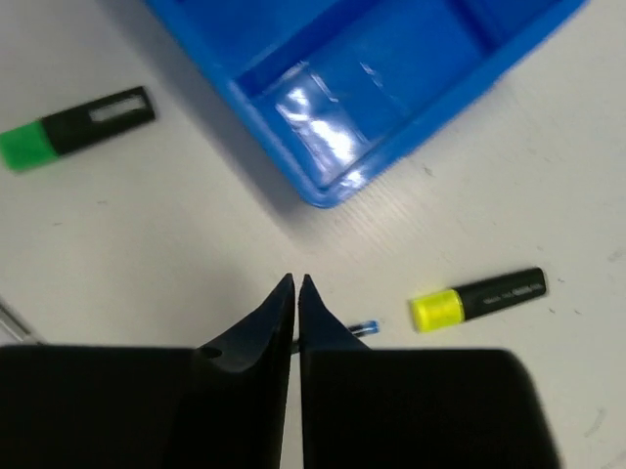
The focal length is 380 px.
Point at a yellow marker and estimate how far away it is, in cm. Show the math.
Position in the image: (446, 308)
Edge pixels: (414, 318), (545, 280)
Apparent size = √((545 − 414)² + (318 − 280)²) = 136 px
True size ≈ 10.5 cm
Depth = focal length × true size / apparent size = 380 × 10.5 / 136 = 29.3 cm
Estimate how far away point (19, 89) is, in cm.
26.4
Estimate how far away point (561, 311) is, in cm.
30.5
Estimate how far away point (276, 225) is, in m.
0.284
